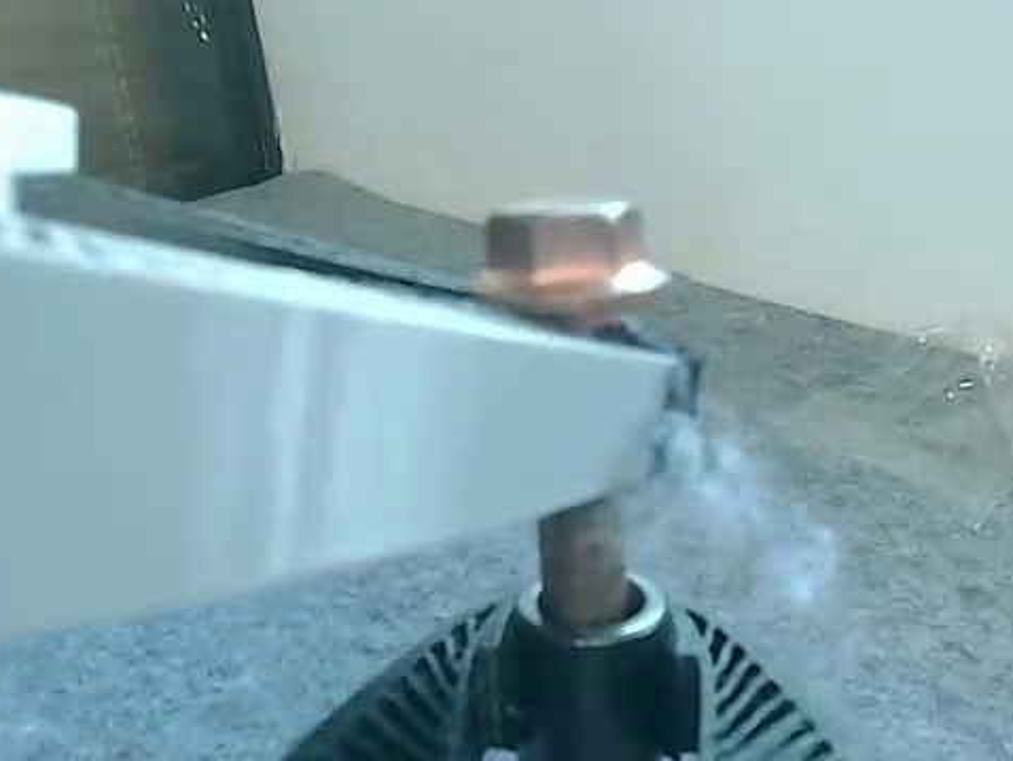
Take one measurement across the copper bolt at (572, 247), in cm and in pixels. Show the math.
Real size ~ 1.2 cm
Edges: (572, 204), (572, 319)
Apparent size = 319 - 204 = 115 px
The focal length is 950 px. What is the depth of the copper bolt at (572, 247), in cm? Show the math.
Distance = focal length * real size / apparent size = 950 * 1.2 / 115 = 9.9 cm
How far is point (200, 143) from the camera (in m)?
0.721
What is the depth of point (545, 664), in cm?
11.0
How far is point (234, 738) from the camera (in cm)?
27.6
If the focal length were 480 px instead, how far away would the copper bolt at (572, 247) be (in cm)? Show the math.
Distance = focal length * real size / apparent size = 480 * 1.2 / 115 = 5.0 cm
